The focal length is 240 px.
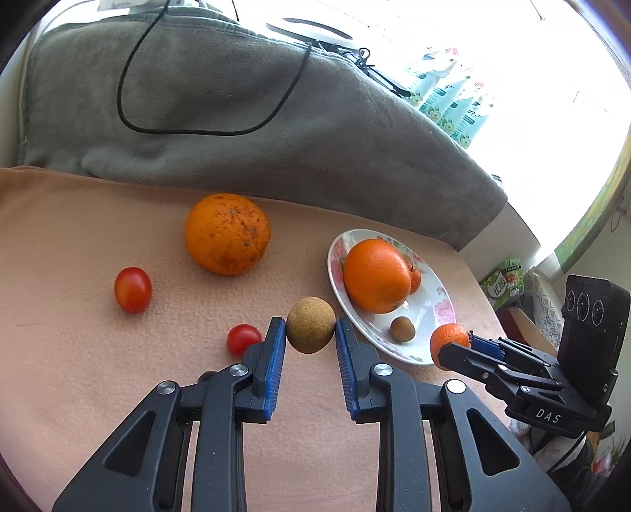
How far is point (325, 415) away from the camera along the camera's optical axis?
15.4 centimetres

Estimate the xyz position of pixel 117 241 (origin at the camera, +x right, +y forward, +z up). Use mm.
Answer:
(-174, 166, 18)

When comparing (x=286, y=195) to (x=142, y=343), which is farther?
(x=286, y=195)

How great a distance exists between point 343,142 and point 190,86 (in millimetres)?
162

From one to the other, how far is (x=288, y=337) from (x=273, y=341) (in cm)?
2.0

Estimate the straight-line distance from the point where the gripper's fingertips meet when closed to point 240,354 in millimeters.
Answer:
62

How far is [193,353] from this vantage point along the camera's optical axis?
0.146 meters

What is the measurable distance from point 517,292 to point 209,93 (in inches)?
35.94

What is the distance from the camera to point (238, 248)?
0.584 ft

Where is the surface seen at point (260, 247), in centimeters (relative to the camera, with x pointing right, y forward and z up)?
(-4.1, 19.5, 1.2)

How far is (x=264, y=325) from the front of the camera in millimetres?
188

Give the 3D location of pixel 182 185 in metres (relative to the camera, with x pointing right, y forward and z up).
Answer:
(-0.133, 0.216, 0.079)

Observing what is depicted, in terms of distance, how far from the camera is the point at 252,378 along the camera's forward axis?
0.075 m

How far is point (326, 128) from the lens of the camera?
213 millimetres

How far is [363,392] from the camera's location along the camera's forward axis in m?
0.071

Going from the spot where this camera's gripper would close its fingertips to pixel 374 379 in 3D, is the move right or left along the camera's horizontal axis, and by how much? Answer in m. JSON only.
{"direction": "right", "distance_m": 0.022}

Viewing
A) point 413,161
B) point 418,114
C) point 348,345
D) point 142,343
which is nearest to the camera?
point 348,345

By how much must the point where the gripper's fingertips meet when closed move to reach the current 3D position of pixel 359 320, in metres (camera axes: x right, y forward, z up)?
(0.042, 0.069, -0.016)

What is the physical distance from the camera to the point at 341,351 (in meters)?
0.095

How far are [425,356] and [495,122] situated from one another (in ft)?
2.793

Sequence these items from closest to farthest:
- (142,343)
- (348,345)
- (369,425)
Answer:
(348,345), (142,343), (369,425)

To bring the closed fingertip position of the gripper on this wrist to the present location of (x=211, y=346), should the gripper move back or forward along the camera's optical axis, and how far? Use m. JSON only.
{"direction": "forward", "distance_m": 0.025}

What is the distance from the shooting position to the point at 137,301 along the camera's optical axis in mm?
135

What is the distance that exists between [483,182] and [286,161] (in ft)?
1.169

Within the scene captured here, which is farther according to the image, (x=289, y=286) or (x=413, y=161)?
(x=413, y=161)

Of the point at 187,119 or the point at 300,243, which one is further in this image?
the point at 300,243

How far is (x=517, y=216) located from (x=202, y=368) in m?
0.757
